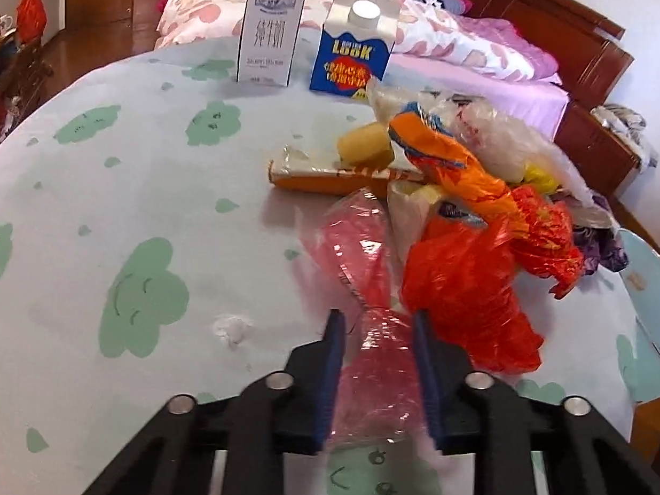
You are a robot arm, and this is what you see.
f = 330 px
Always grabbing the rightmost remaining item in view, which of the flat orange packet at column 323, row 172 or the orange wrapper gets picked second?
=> the flat orange packet
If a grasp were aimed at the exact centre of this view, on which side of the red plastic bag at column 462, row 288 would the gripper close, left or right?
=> left
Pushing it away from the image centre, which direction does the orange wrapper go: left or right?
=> right
